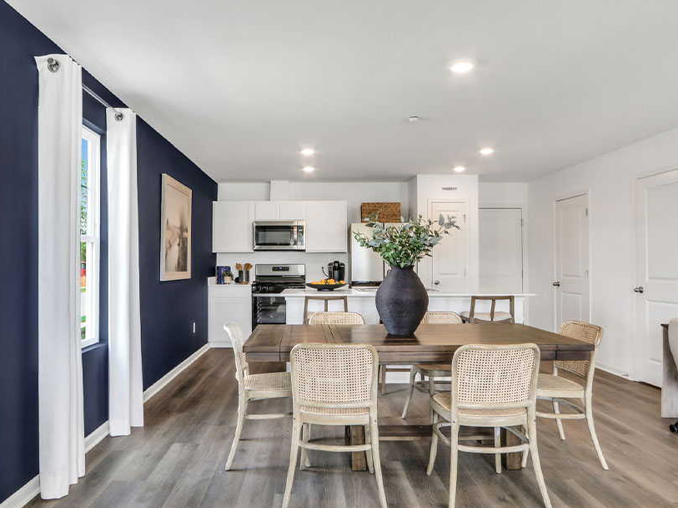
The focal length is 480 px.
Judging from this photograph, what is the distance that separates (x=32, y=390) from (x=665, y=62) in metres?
3.94

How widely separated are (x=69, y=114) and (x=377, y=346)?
1998mm

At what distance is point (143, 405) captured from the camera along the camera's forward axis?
3944mm

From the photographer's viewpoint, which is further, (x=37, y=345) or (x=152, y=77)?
(x=152, y=77)

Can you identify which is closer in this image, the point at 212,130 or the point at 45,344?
the point at 45,344

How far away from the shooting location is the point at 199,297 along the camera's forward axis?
6182mm

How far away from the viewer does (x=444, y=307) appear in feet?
16.5

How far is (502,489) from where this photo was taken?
2.64m

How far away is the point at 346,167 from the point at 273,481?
13.7 feet

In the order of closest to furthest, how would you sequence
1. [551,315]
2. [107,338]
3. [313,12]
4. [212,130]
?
1. [313,12]
2. [107,338]
3. [212,130]
4. [551,315]

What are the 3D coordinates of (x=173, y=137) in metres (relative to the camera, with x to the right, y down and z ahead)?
(-1.59, -1.12, 4.56)

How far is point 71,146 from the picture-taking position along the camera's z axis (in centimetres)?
243

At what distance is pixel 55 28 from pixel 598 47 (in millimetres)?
2853

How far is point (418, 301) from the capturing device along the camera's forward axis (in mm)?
2943

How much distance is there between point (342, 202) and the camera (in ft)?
22.6

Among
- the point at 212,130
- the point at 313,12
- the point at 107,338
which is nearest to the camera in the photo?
the point at 313,12

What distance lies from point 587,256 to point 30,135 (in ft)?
18.6

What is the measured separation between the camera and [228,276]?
6734mm

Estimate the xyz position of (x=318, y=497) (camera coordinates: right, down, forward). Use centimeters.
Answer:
(-10, 124, 248)

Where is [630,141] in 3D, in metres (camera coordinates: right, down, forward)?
(2.86, -1.11, 4.91)

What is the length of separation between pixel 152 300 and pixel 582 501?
11.5ft

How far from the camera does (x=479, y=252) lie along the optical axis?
7.31 meters
